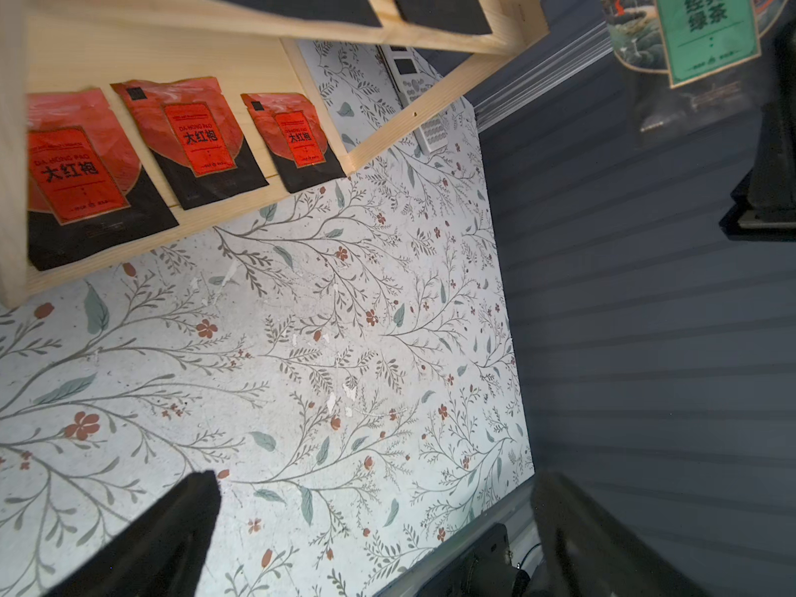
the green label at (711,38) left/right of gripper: Right
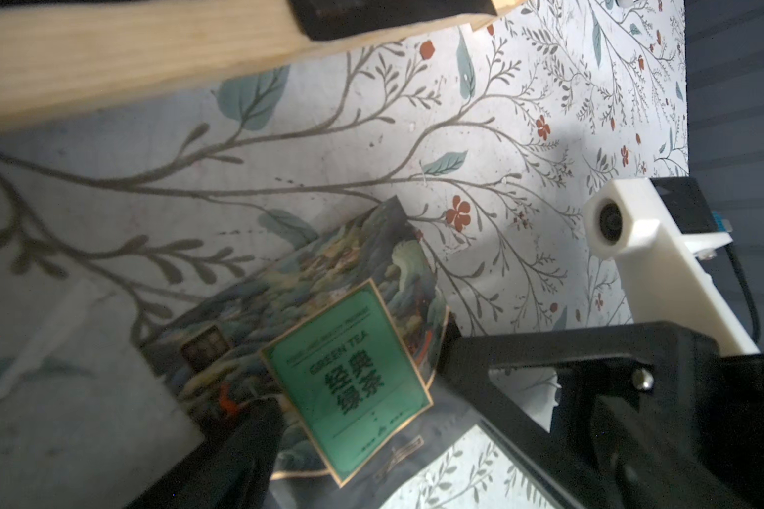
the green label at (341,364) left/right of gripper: Left
